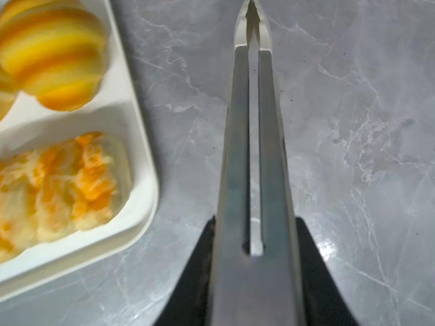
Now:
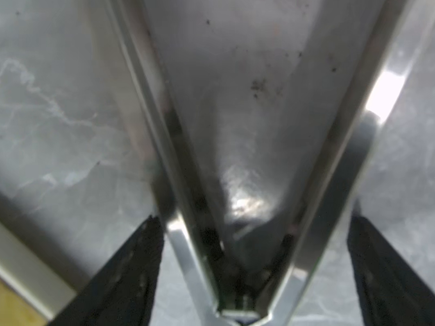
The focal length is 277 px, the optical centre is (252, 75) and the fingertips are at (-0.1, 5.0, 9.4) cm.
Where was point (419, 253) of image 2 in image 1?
[308, 194]
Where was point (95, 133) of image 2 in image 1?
[197, 94]
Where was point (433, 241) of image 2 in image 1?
[315, 188]
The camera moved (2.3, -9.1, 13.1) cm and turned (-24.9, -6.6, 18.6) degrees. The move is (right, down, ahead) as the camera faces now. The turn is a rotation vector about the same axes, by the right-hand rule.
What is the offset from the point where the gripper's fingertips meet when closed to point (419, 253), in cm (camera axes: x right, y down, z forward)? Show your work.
Match in image 1: (308, 194)
Lens distortion: small
With the camera's turn undone = (308, 194) rotated by (24.9, 6.6, -18.6) degrees = (352, 43)
Parallax in y = 43 - 253 = -210 px
Pixels from centre = 43 - 75 = -32 px
Depth = (focal length × move down - pixels from centre × move ahead) / parallax = (277 × (-9.1) - (-32) × 13.1) / (-210) = (-2520.7 - (-419.2)) / (-210) = -2101.5 / (-210) = 10.0 cm
Right of the camera ≈ 6.0 cm
Down from the camera ≈ 6.1 cm
Offset = (right, down, depth) - fingertips = (6.0, 6.1, 10.0) - (-0.1, 5.0, 9.4) = (6.1, 1.1, 0.6) cm
Between the fingers? no
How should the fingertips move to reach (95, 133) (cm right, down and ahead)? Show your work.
Match in image 1: (197, 94)
Lens distortion: small
With the camera's turn undone = (197, 94) rotated by (24.9, 6.6, -18.6) degrees = (216, -16)
Parallax in y = -16 - 133 = -149 px
Pixels from centre = -16 - 75 = -91 px
Depth = (focal length × move down - pixels from centre × move ahead) / parallax = (277 × (-9.1) - (-91) × 13.1) / (-149) = (-2520.7 - (-1192.1)) / (-149) = -1328.6 / (-149) = 8.9 cm
Right of the camera = (x - centre x) × depth / focal length = (95 - 252) × 8.9 / 277 = -5.0 cm
Down from the camera = (y - centre y) × depth / focal length = (133 - 75) × 8.9 / 277 = 1.9 cm
Offset = (right, down, depth) - fingertips = (-5.0, 1.9, 8.9) - (-0.1, 5.0, 9.4) = (-4.9, -3.1, -0.5) cm
Between the fingers? no
